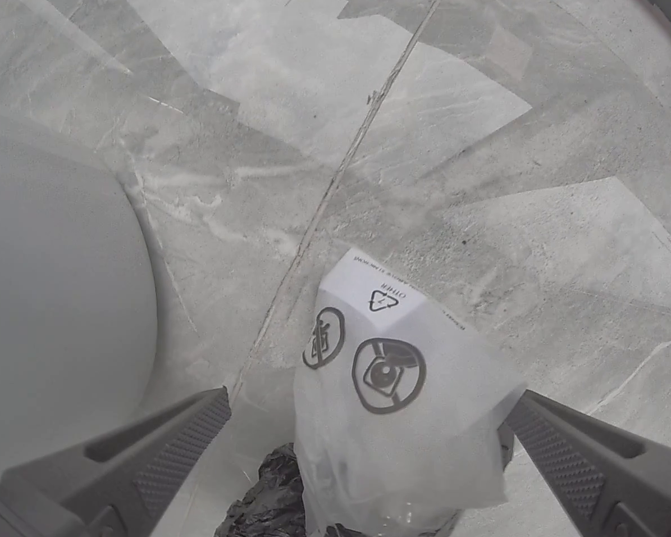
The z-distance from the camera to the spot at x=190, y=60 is 14 cm.
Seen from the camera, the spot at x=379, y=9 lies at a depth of 13 cm.
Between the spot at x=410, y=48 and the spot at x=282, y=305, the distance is 16 cm.
